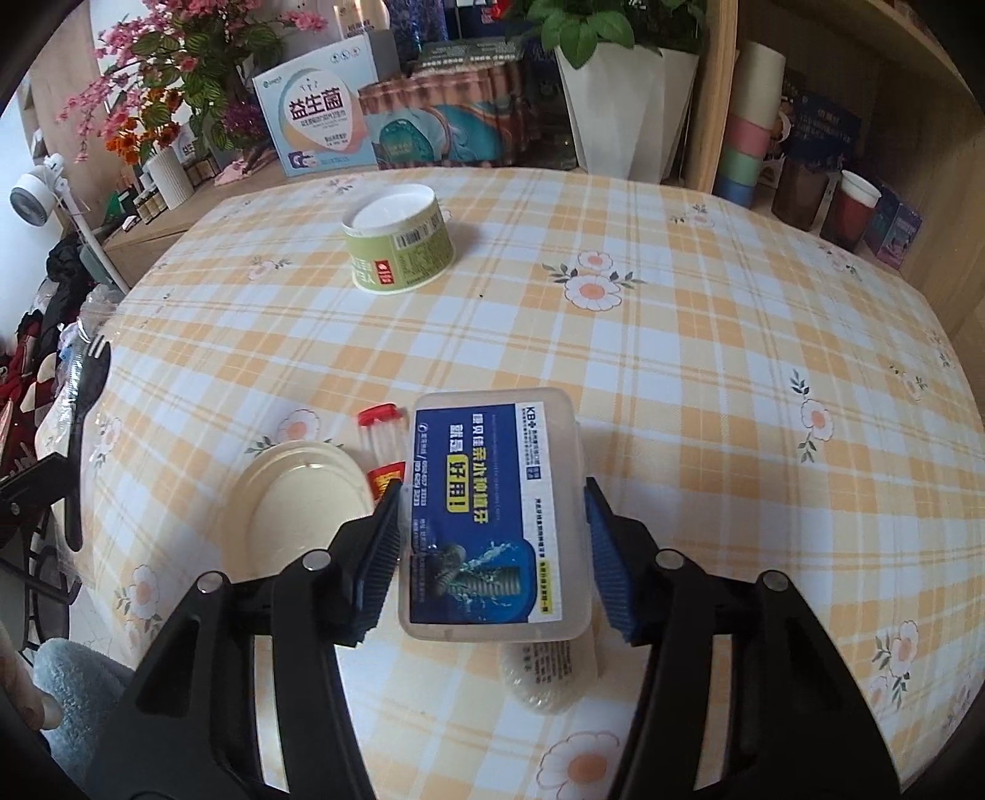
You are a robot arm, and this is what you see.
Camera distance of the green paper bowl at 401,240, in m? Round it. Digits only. 0.24
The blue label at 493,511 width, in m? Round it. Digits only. 0.04
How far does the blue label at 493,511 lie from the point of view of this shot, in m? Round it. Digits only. 0.10
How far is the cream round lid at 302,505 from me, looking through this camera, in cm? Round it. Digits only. 17
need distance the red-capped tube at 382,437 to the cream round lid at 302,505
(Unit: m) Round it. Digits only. 0.06
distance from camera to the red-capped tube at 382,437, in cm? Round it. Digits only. 20
